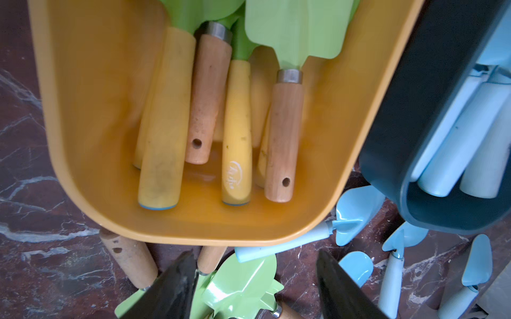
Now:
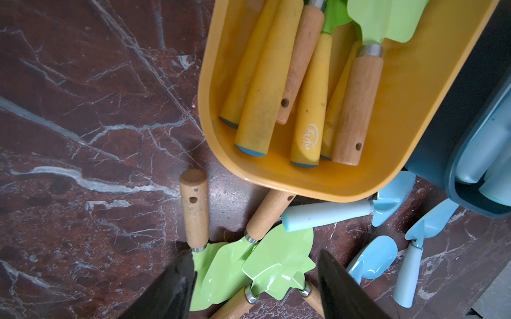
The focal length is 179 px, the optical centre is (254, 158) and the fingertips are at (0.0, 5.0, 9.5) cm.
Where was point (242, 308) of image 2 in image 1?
out of view
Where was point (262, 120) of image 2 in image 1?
[157, 174]
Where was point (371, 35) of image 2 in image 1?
[287, 58]
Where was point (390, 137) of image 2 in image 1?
[326, 164]
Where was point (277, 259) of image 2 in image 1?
[236, 287]
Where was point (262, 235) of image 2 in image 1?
[213, 269]
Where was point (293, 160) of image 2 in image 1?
[223, 199]
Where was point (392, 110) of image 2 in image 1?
[328, 134]
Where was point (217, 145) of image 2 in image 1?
[97, 213]
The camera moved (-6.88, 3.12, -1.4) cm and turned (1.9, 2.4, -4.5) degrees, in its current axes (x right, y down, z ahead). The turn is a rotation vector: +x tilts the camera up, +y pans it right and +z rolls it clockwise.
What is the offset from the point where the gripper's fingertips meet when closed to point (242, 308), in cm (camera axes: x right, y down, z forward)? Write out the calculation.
Match in image 1: out of view, so can't triangulate
Depth by eye ≈ 22.5 cm
Right of the camera ≈ -1.5 cm
Down from the camera ≈ 17.6 cm
Offset = (right, down, depth) - fingertips = (-1.5, 17.6, 22.5) - (0.0, 5.0, 9.5) = (-1.5, 12.6, 13.0) cm
Between the fingers? no
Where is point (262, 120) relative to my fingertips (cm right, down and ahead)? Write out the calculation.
Match in image 1: (157, 174)
Lens distortion: small
With the camera's turn undone = (157, 174) rotated by (-1.9, -2.4, 4.5) degrees = (146, 172)
Disparity in x = 146 - 262 = -116 px
Pixels from centre = 146 - 254 = -108 px
Depth = (focal length × move right - pixels from centre × move ahead) / disparity = (179 × (-6.88) - (-108) × (-1.4)) / (-116) = (-1231.52 - 151.2) / (-116) = -1382.72 / (-116) = 11.9 cm
Right of the camera = (x - centre x) × depth / focal length = (262 - 254) × 11.9 / 179 = 0.5 cm
Down from the camera = (y - centre y) × depth / focal length = (120 - 158) × 11.9 / 179 = -2.5 cm
Offset = (right, down, depth) - fingertips = (0.5, -2.5, 11.9) - (0.0, 5.0, 9.5) = (0.5, -7.5, 2.4) cm
Between the fingers? no
